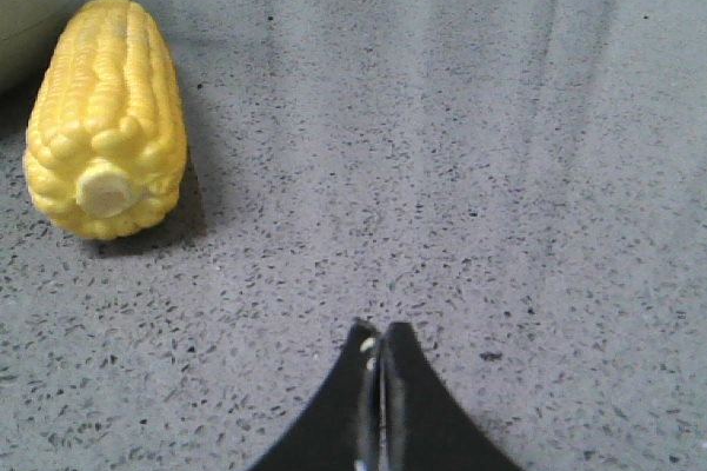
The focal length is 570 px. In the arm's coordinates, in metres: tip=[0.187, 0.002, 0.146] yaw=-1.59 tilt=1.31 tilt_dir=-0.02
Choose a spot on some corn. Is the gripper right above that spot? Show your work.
Corn: at (109, 115)
Going straight down, the gripper lands at: (386, 465)
Error right in the image ≈ -0.081 m
Error up in the image ≈ 0.082 m
Image right, in the arm's axes = (cos(yaw), sin(yaw)) = (cos(-1.59), sin(-1.59)) = (-0.019, -1.000)
Image up, in the arm's axes = (-sin(yaw), cos(yaw)) = (1.000, -0.019)
Move = error right * image right + error up * image up = -0.081 * (-0.019, -1.000) + 0.082 * (1.000, -0.019) = (0.084, 0.079) m
Goal = tip + move = (0.187, 0.002) + (0.084, 0.079) = (0.271, 0.081) m
Length of the move = sqrt(0.084^2 + 0.079^2) = 0.115 m
Lined up (within 0.02 m)? 0.115 >= 0.02, so no
